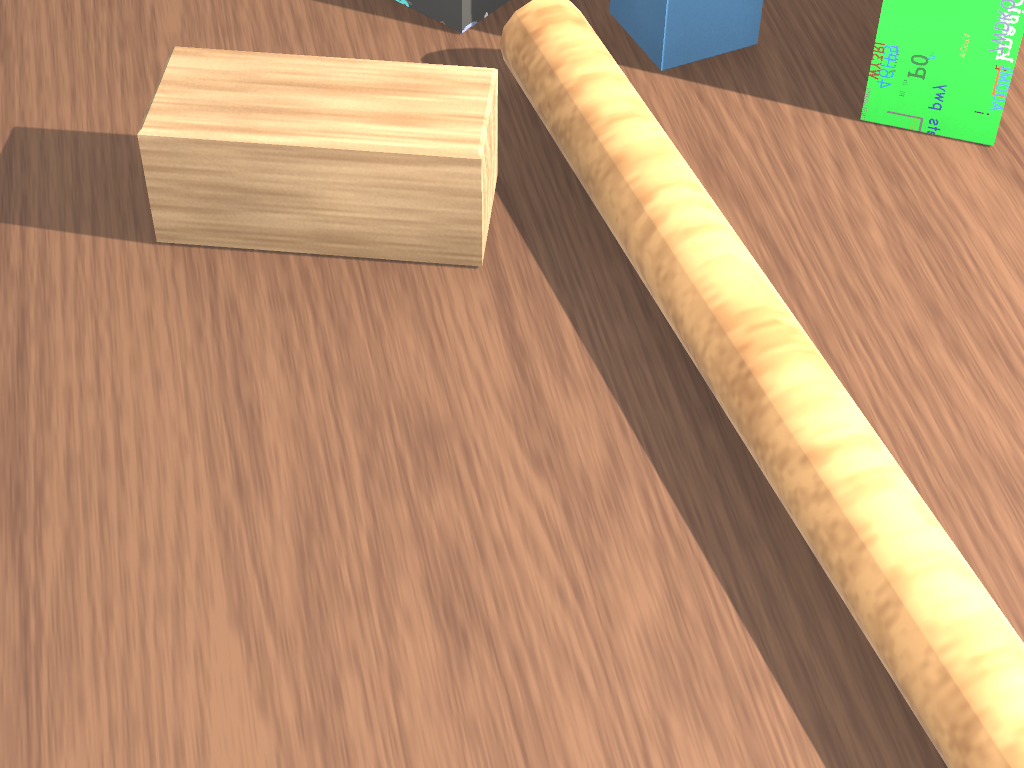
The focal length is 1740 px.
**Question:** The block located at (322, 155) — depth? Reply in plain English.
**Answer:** Somewhere near 41 cm.

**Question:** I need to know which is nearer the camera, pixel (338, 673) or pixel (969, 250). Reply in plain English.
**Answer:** Pixel (338, 673) is the nearer one.

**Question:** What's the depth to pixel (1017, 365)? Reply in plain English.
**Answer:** Close to 41 cm.

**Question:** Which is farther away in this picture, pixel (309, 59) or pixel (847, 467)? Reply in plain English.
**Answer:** Pixel (309, 59) lies farther out.

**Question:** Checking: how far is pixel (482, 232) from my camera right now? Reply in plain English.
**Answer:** 43 cm, roughly.

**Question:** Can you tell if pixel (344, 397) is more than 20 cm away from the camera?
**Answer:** Yes.

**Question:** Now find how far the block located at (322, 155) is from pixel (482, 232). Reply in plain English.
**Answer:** Estimated: 4 cm.

